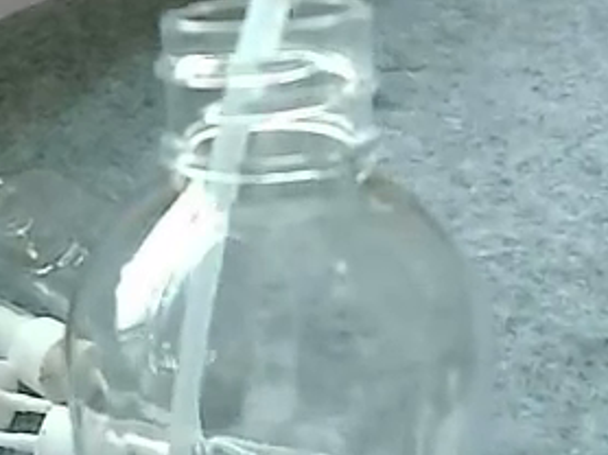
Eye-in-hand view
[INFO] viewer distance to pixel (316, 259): 10.2 cm
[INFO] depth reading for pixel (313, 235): 10.2 cm
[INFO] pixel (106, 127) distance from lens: 42.8 cm
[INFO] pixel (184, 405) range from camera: 10.0 cm
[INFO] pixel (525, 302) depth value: 32.1 cm
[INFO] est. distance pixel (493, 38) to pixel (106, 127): 18.4 cm
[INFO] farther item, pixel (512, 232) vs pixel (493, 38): pixel (493, 38)
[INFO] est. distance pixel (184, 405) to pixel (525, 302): 23.5 cm
